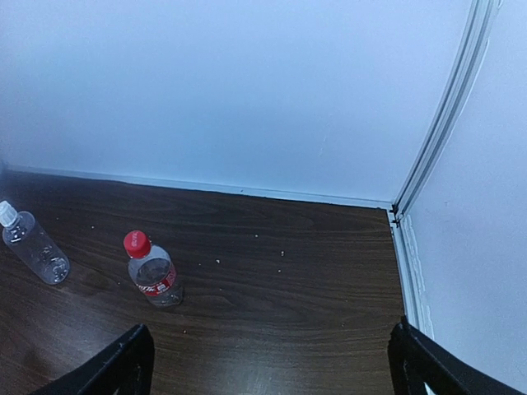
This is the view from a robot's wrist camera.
If the gripper's fingertips can travel only 10cm, is the red cap @ column 137, row 246 within reach?
=> Nope.
Relative to the bottle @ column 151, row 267, is the gripper on the right or the left in this photo?
=> Right.
